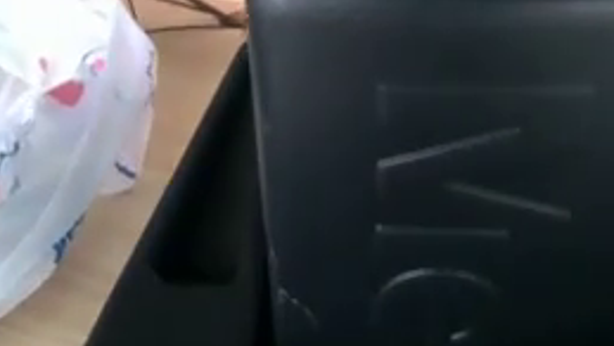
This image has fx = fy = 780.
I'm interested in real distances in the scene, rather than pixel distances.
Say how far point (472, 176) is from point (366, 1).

about 1.8 cm

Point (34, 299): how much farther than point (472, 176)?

about 30.1 cm

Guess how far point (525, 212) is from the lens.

about 6.6 cm

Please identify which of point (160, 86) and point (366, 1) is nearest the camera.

point (366, 1)

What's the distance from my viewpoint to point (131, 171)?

about 42.9 cm

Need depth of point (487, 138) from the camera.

about 6.1 cm

